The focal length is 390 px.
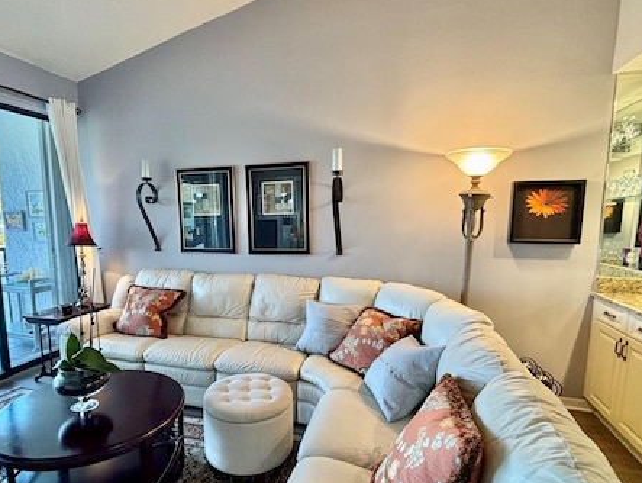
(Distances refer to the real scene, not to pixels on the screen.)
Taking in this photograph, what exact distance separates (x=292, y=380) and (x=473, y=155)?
75.7 inches

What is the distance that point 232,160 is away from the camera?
139 inches

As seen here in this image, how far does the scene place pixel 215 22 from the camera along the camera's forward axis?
3482 mm

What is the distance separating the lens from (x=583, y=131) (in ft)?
9.63

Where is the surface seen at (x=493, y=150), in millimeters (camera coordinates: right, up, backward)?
(1101, 580, -2678)

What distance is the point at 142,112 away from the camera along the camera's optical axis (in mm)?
3707

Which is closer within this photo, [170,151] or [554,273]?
[554,273]

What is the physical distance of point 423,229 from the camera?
10.5 ft

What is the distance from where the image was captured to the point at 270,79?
340 cm

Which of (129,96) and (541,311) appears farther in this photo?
(129,96)

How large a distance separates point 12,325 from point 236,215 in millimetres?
2349

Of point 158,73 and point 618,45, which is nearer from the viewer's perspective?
point 618,45

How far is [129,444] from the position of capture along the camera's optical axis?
1575 mm

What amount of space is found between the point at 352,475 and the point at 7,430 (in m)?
1.56

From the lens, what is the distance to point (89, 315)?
309cm

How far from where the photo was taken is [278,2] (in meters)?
3.34

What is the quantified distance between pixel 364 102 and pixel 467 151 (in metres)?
0.96

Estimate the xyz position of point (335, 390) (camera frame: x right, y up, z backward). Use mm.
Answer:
(76, -892, -2255)

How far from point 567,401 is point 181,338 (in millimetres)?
3043

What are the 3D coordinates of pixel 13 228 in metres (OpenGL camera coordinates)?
(-2.88, 0.12, -3.38)

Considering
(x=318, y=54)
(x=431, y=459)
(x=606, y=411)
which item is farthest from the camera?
(x=318, y=54)

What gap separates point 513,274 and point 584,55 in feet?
5.10

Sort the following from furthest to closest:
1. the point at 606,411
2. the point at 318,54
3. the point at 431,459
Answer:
the point at 318,54 > the point at 606,411 > the point at 431,459
